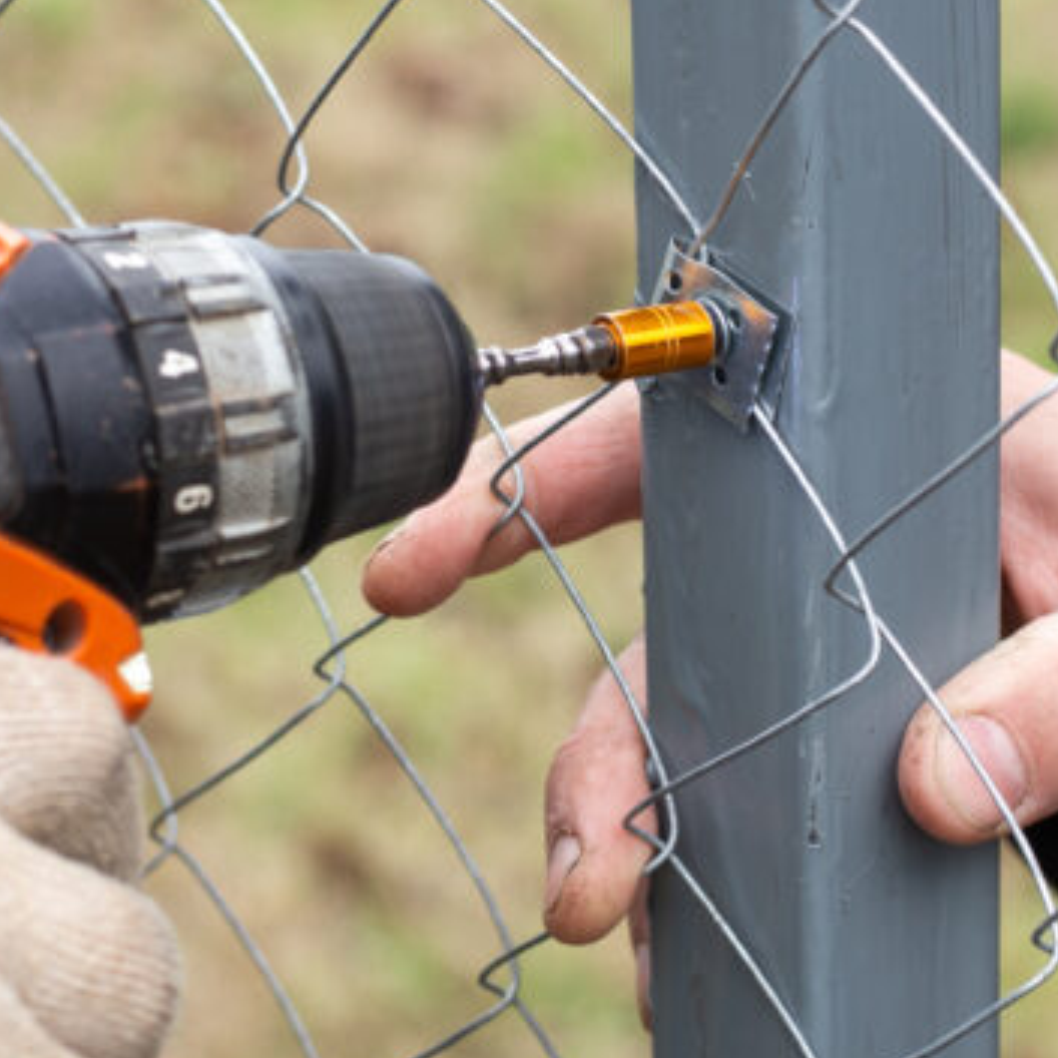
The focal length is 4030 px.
Determine the physical width of the metal clamp on post. (Unit: centimetres) Tell me briefly.
Approximately 2 cm.

